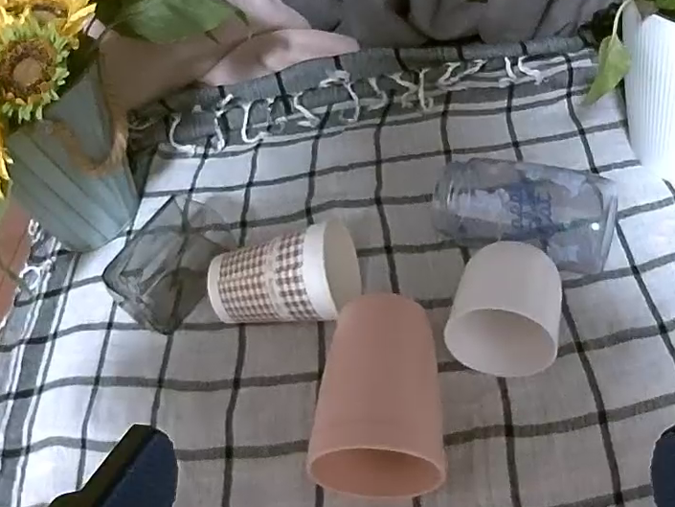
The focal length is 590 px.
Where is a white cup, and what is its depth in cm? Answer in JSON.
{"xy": [506, 312], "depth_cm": 33.3}
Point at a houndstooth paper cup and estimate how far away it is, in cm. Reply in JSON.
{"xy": [281, 274], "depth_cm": 37.2}
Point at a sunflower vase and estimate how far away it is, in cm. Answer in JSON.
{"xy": [70, 169], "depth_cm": 42.5}
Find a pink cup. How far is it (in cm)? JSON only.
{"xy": [376, 403], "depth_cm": 29.1}
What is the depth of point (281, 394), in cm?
37.7
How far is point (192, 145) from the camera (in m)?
0.567
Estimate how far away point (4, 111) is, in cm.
30.6
